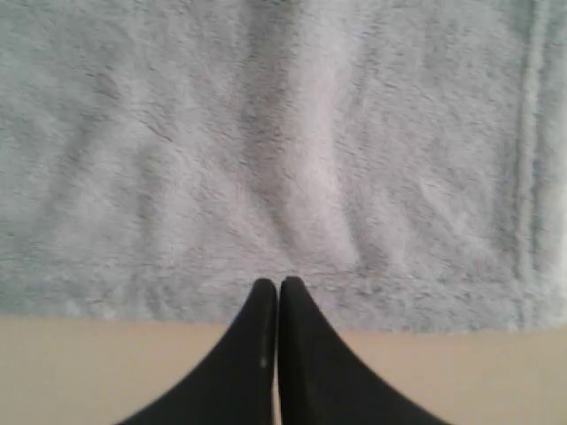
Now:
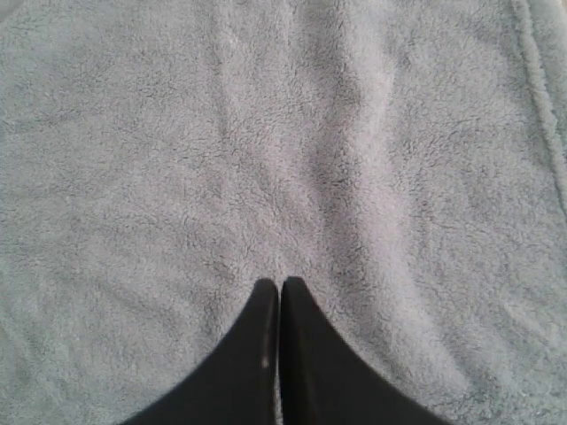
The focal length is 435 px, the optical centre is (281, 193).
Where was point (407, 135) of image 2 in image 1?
out of view
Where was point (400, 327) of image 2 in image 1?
[303, 187]
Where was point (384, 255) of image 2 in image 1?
[307, 101]
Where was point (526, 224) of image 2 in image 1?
[476, 98]
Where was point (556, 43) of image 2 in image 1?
out of view
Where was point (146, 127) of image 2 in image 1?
out of view
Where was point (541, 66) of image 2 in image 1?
out of view
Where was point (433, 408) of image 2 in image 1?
[315, 274]
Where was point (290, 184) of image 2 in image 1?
out of view
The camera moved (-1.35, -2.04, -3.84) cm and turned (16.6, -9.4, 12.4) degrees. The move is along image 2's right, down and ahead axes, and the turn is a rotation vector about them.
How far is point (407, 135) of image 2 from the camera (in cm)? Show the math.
Same point in image 1: out of view, so can't triangulate
Depth by eye ≈ 21.2 cm
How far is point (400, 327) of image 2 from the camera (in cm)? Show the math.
Same point in image 1: (303, 187)
Lens distortion: small
Without the rotation = (303, 187) rotated by (-16.6, 9.4, -12.4) degrees = (390, 304)
Shift in y = 304 - 327 = -23 px
Pixels from centre = 304 - 193 = 111 px
Depth = (focal length · move down - pixels from centre · move ahead) / shift = (435 · (-2.04) - 111 · (-3.84)) / (-23) = (-887.4 - (-426.24)) / (-23) = -461.16 / (-23) = 20.1 cm
